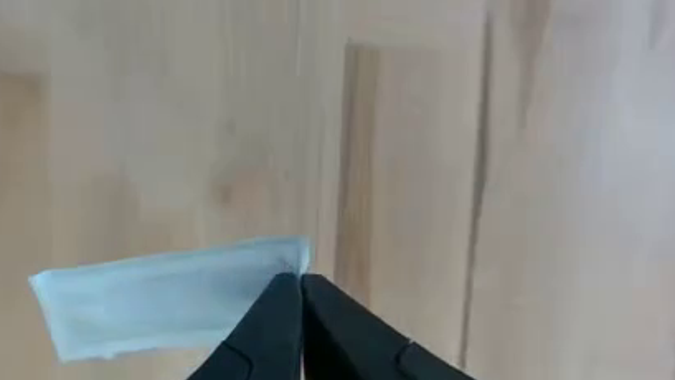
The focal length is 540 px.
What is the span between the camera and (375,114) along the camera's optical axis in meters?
0.169

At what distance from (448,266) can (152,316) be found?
9.9 centimetres

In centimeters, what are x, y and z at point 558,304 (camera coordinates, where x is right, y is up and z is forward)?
(7.2, -3.8, 18.7)

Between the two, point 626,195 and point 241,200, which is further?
point 626,195

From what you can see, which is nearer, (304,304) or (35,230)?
(304,304)

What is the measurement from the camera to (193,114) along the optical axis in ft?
0.515

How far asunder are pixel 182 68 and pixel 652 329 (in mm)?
177

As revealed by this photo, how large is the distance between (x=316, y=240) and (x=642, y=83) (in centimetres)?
11.6

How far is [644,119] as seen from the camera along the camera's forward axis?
0.618 feet

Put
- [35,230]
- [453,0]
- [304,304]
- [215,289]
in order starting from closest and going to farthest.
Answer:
[304,304], [215,289], [35,230], [453,0]

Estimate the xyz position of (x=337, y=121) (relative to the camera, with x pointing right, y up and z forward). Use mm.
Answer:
(-1, 21, 167)

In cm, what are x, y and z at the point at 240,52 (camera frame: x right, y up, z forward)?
(-2.9, 4.1, 15.8)

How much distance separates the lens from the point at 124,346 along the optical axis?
0.117 meters

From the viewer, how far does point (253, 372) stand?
65 millimetres

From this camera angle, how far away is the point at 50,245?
5.91 inches

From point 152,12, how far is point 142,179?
0.049m

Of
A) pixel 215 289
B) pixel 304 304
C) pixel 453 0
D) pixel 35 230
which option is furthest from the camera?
pixel 453 0

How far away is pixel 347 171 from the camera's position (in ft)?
0.553

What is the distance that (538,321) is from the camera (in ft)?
0.611

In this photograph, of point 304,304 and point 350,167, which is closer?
point 304,304

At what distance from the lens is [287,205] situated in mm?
165

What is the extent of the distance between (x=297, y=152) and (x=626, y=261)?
116 millimetres

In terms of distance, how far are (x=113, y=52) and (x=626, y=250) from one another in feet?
0.575
